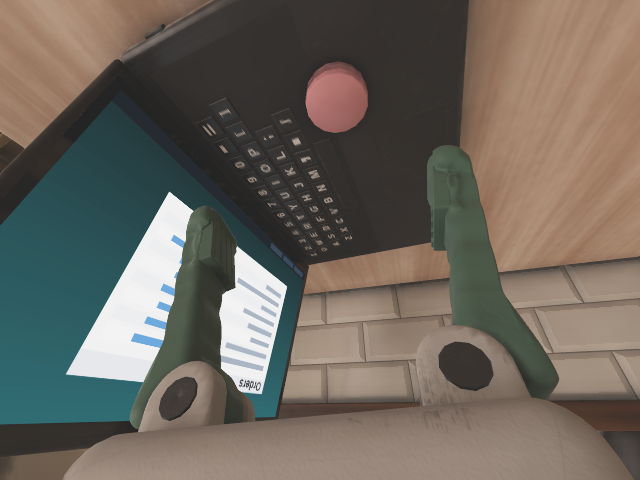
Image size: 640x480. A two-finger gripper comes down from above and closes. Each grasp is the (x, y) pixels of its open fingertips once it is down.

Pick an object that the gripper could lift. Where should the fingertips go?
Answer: [[292, 98], [382, 87]]

